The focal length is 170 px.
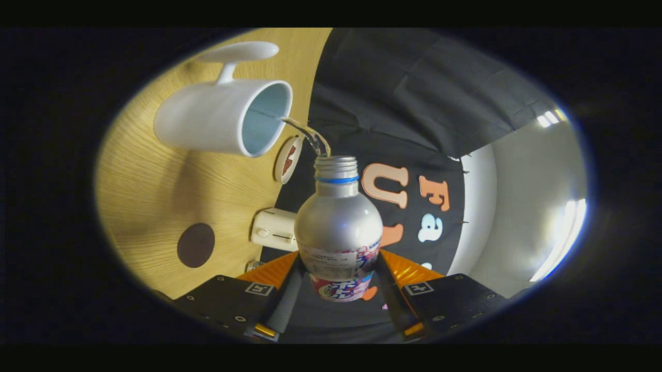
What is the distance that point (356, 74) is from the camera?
0.587 meters

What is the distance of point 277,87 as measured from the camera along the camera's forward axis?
10.5cm

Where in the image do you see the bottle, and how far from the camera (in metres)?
[338, 227], 0.100 metres

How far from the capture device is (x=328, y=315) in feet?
2.341

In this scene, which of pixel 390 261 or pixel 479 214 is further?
pixel 479 214

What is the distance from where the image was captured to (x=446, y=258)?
0.895 meters

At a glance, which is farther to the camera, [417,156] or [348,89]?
[417,156]

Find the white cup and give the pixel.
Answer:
[217, 124]

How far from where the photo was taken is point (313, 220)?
0.106 meters

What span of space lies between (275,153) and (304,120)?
30.1 cm

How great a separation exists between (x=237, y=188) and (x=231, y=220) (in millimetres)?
83

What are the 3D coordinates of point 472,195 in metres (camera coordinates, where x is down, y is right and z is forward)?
(0.022, 1.205, 1.135)

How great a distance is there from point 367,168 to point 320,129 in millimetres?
368

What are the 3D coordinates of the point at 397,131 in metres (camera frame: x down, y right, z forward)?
(-0.426, 0.370, 0.916)

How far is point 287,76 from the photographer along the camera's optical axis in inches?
11.54

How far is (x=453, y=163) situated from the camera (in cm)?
101.1

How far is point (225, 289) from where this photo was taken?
0.063 m

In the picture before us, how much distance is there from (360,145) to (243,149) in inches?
34.85

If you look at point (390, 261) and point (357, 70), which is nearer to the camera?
point (390, 261)
